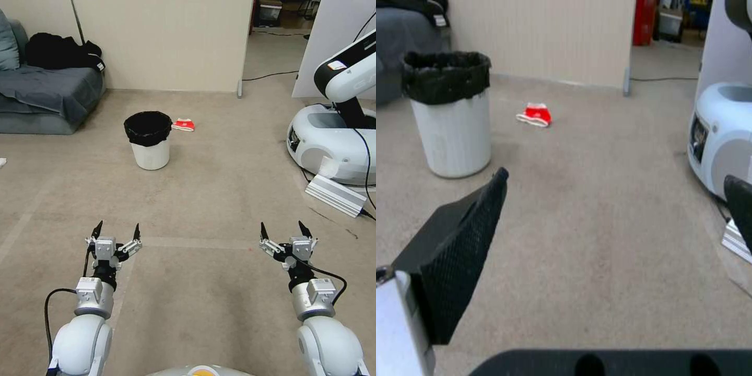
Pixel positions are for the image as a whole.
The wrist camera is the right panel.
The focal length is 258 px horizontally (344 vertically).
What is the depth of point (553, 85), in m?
1.64
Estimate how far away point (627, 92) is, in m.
1.59
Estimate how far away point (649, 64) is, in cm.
251.4
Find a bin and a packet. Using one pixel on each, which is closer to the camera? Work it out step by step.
Bin: pixel (449, 119), depth ≈ 71.1 cm
Packet: pixel (535, 114), depth ≈ 113.9 cm
Compare the depths: 71.1 < 113.9
Closer to the camera: bin
